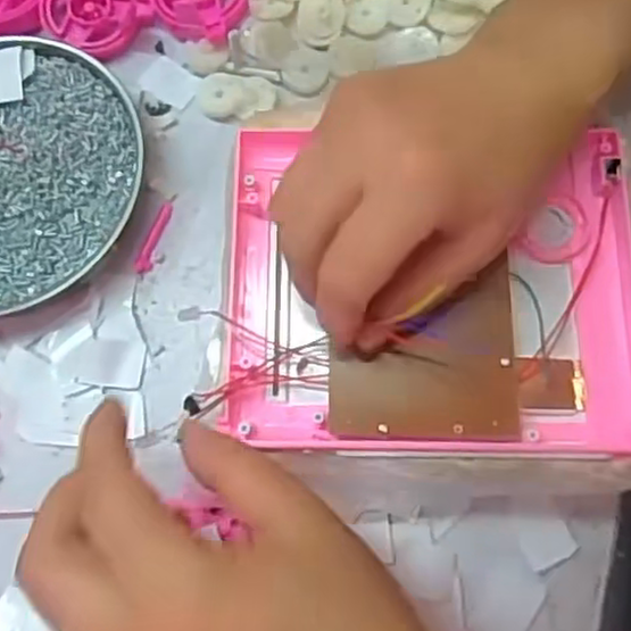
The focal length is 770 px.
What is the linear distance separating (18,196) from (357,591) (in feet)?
0.784

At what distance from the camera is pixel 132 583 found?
22.5 cm

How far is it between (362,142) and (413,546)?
173 mm

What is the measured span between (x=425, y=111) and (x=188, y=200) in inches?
6.08

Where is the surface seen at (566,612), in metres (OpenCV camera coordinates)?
(0.100, 0.116, 0.327)

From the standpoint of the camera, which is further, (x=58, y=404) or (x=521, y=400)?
(x=58, y=404)

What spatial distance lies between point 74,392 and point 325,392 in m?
0.114

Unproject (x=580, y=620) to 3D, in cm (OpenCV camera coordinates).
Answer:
(10.5, 11.9, 32.6)

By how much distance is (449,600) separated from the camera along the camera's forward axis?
32.5 centimetres

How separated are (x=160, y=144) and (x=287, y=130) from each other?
0.080m

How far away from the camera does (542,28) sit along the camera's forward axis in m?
0.267

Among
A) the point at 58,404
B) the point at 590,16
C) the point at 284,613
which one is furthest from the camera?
the point at 58,404

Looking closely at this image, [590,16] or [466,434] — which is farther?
[466,434]

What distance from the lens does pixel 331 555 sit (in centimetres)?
23.7

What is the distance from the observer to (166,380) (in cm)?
34.8

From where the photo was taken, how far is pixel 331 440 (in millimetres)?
302

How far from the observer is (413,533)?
1.084ft

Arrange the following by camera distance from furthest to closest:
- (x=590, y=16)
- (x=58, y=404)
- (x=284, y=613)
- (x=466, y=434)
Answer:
(x=58, y=404) > (x=466, y=434) > (x=590, y=16) > (x=284, y=613)

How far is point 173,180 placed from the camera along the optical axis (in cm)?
36.8

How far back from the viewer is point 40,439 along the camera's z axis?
0.343 meters

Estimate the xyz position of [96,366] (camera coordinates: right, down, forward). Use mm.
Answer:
(-98, 22, 347)

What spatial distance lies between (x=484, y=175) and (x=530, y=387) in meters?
0.099

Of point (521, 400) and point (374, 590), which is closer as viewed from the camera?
point (374, 590)
